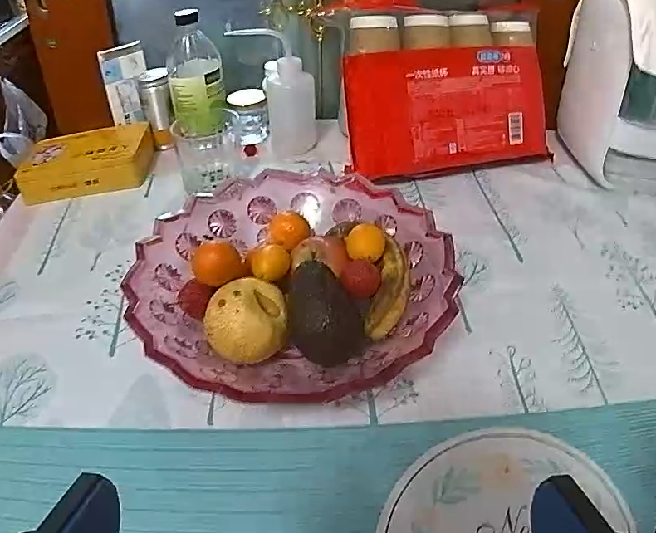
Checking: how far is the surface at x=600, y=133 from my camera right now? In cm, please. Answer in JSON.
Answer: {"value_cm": 59.0}
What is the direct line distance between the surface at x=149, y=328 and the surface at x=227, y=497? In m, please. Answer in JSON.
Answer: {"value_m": 0.140}
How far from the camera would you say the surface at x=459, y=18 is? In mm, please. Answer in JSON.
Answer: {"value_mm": 571}
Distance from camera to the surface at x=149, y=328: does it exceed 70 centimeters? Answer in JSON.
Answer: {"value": false}
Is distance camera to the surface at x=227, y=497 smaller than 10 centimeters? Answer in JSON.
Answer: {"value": false}
